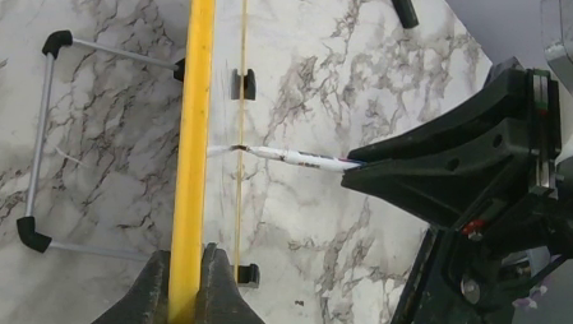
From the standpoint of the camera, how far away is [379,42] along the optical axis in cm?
64.9

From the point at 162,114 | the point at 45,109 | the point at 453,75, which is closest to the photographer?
the point at 45,109

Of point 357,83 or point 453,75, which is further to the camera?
point 453,75

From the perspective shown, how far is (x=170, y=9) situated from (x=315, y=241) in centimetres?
23.2

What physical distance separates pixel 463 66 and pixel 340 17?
0.227m

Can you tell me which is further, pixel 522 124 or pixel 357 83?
pixel 357 83

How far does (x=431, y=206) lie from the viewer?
379 mm

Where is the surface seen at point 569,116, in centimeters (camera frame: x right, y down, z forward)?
(14.5, -2.3, 30.8)

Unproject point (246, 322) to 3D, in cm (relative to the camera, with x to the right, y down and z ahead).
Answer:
(-0.7, 2.7, 9.1)

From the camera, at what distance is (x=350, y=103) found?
1.892 feet

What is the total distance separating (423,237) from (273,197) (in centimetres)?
19.4

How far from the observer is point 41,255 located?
0.323m

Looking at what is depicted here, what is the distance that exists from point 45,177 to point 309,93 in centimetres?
27.7

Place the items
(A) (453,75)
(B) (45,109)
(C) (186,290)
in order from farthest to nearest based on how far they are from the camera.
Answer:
(A) (453,75) → (B) (45,109) → (C) (186,290)

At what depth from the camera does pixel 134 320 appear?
0.294 feet

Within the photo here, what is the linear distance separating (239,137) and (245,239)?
0.086m

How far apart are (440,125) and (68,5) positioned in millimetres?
274

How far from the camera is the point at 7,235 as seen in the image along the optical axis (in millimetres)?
313

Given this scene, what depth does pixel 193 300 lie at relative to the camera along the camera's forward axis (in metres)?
0.103

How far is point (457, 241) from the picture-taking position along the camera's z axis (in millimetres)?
592

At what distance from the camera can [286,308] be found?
436 millimetres

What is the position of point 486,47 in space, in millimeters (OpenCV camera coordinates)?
(284, -163, 845)

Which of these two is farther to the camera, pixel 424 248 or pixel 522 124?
pixel 424 248
